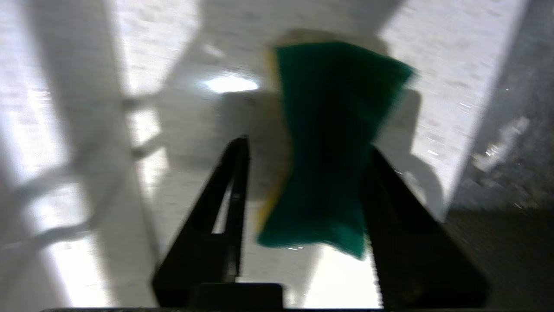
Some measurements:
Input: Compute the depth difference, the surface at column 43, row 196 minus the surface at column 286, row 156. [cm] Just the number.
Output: -3
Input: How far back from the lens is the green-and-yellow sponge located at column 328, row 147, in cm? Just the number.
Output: 11
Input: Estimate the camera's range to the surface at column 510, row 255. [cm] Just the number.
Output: 31
